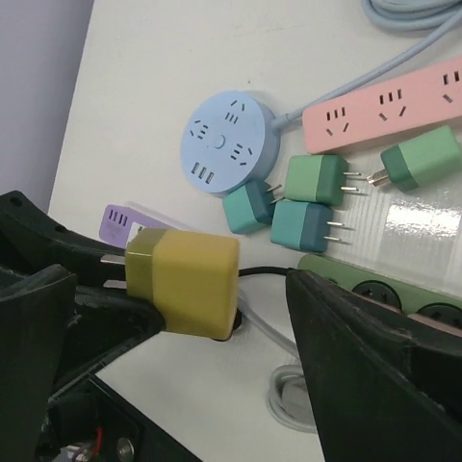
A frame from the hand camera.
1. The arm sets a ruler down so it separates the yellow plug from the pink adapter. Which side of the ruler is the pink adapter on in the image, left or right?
Right
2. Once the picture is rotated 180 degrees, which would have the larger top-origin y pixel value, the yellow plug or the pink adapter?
The pink adapter
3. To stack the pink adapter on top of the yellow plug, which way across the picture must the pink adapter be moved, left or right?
Left
